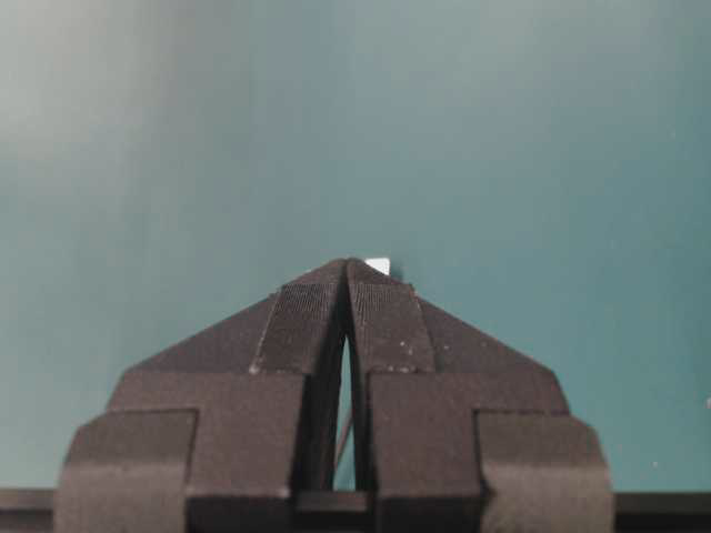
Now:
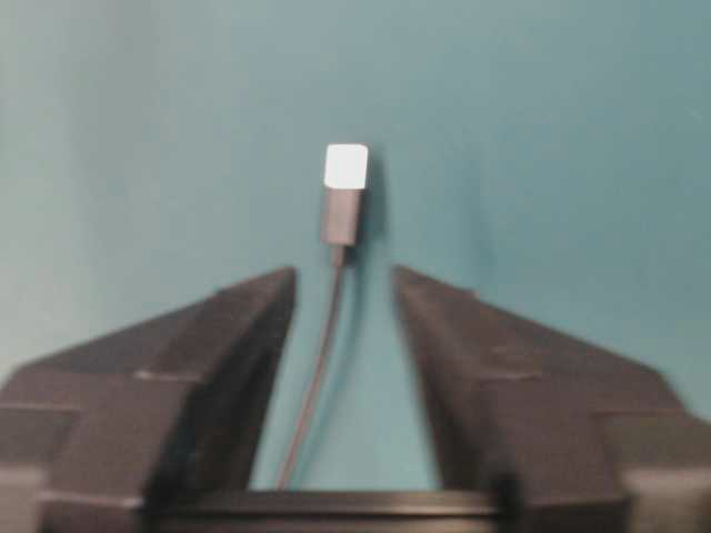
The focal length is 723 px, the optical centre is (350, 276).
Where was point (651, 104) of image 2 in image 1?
[560, 253]
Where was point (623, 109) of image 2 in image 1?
[542, 255]
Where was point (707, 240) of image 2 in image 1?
[605, 339]
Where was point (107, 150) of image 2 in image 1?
[192, 279]
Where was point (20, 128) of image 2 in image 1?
[133, 264]
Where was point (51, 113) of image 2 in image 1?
[156, 255]
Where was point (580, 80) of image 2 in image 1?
[513, 238]
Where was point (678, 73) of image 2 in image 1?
[576, 234]
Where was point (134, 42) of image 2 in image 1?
[217, 212]
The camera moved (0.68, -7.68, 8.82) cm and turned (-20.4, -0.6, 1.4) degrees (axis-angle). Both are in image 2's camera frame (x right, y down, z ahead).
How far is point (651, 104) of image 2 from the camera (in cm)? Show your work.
In image 1: (560, 253)
Lens distortion: small
Without the rotation = (560, 253) rotated by (20.4, 0.6, -1.4) degrees = (582, -26)
Disparity in y = -26 - 104 = -130 px
Pixels from centre = -26 - 276 = -302 px
Depth = (focal length × move down - pixels from centre × move ahead) / disparity = (723 × (-7.68) - (-302) × 8.82) / (-130) = (-5552.64 - (-2663.64)) / (-130) = -2889 / (-130) = 22.2 cm
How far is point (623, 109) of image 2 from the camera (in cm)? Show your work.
In image 1: (542, 255)
Lens distortion: small
Without the rotation = (542, 255) rotated by (20.4, 0.6, -1.4) degrees = (562, -23)
Disparity in y = -23 - 109 = -132 px
Pixels from centre = -23 - 276 = -299 px
Depth = (focal length × move down - pixels from centre × move ahead) / disparity = (723 × (-7.68) - (-299) × 8.82) / (-132) = (-5552.64 - (-2637.18)) / (-132) = -2915.46 / (-132) = 22.1 cm
